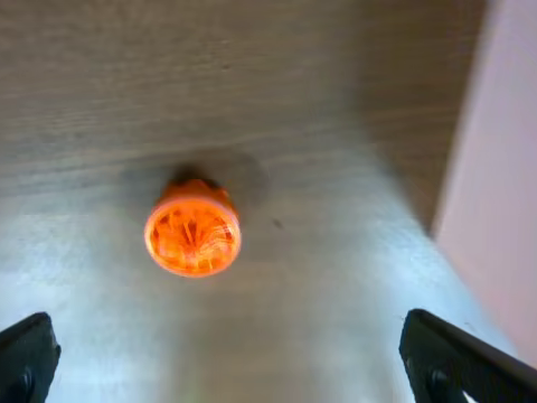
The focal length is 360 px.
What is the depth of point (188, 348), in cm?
27.9
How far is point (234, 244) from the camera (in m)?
0.200
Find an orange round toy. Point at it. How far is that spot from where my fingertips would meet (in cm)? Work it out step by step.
Where the fingertips would meet: at (230, 331), depth ≈ 9.5 cm
Orange round toy: at (192, 234), depth ≈ 19.5 cm
Ahead = object depth − fingertip depth = 19.5 − 9.5 = 10.0 cm
Right of the fingertips ≈ -2.1 cm
Down from the fingertips ≈ -1.7 cm
Total distance = √(ahead² + right² + down²) = √(10.0² + (-2.1)² + (-1.7)²) = 10.4 cm
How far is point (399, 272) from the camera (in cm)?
24.1
